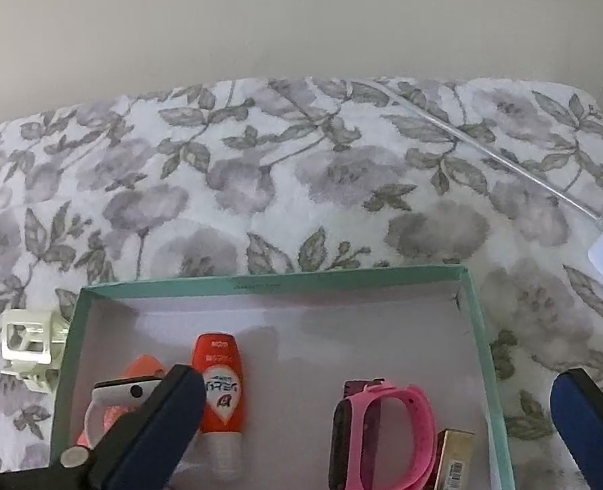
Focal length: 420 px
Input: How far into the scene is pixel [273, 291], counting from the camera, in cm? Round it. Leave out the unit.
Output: 23
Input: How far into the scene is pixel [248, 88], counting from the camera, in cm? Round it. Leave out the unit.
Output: 38
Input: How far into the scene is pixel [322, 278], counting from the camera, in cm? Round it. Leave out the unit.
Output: 22
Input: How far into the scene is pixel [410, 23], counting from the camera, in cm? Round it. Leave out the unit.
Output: 34
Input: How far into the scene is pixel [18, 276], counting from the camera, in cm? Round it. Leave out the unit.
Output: 29
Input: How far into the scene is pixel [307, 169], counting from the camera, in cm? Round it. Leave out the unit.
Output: 31
